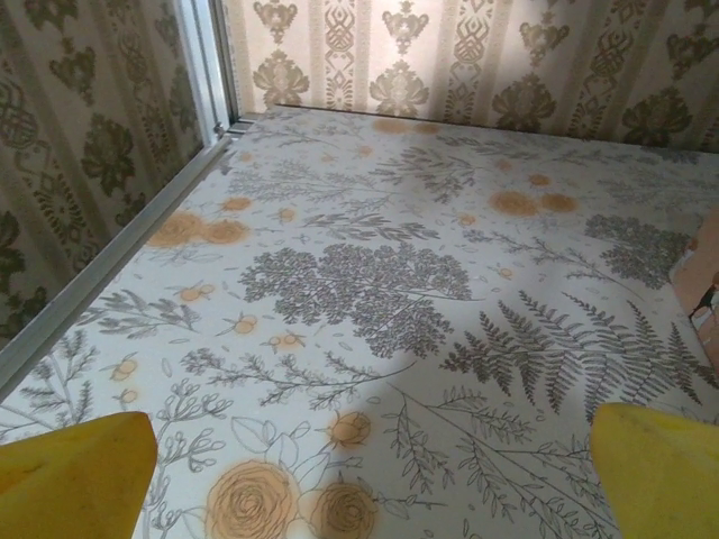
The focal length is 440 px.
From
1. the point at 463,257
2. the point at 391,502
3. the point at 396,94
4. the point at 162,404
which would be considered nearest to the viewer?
the point at 391,502

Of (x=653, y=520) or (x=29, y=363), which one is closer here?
(x=653, y=520)

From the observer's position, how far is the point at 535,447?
0.216 m

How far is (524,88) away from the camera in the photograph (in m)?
0.473

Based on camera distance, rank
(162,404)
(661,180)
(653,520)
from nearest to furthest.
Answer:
(653,520)
(162,404)
(661,180)

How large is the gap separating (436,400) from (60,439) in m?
0.187

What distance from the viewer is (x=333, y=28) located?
1.535ft

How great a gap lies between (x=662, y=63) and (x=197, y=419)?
52.4cm

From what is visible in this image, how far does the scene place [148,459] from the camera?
0.306 feet

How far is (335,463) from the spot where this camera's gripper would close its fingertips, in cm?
12.7

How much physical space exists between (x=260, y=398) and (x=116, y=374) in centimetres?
8.1

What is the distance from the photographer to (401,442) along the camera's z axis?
0.705 feet

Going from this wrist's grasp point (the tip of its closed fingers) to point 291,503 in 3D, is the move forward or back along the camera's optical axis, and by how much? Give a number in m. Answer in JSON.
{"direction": "forward", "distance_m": 0.099}

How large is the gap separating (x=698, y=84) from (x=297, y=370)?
0.492 meters

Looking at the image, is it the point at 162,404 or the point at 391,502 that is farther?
the point at 162,404

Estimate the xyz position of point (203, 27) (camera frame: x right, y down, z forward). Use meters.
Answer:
(-0.159, -0.252, 0.454)

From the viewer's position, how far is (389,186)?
0.392 m

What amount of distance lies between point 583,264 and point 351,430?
0.215 metres

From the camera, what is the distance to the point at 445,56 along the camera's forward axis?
0.467m

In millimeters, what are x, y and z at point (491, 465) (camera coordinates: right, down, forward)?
(64, 93, 208)

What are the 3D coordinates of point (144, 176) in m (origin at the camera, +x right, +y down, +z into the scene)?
(-0.211, -0.092, 0.435)

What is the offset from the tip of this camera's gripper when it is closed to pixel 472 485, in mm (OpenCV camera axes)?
(51, 64, 107)

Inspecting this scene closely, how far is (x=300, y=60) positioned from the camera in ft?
1.621

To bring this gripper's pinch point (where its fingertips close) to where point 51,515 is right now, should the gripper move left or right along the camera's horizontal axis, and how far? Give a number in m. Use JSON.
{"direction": "left", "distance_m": 0.048}

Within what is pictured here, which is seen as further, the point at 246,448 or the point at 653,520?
the point at 246,448

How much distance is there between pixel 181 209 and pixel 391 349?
0.695 ft

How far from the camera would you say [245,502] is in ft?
0.627
